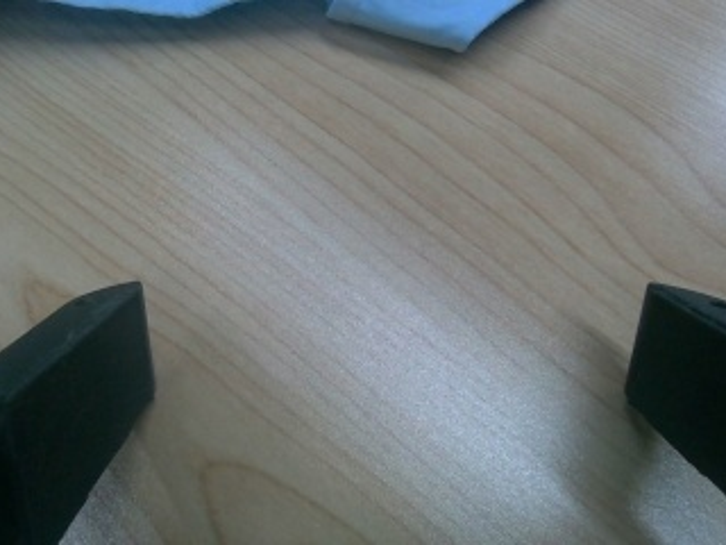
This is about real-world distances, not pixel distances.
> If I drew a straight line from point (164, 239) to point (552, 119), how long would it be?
I get 4.0 inches.
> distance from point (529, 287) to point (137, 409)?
Straight line: 3.2 inches.
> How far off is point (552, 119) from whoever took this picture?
5.1 inches.
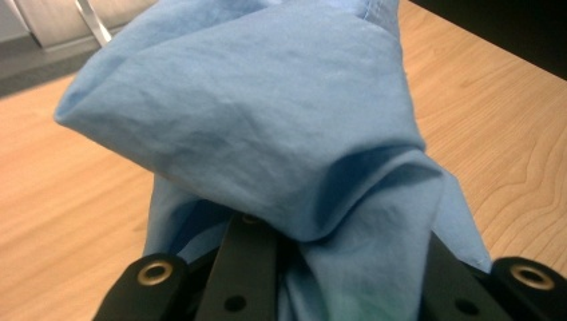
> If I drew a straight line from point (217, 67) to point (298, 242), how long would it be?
I get 1.9 inches.
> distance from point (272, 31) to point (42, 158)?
Straight line: 10.9 inches.
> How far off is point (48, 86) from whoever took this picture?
12.1 inches.
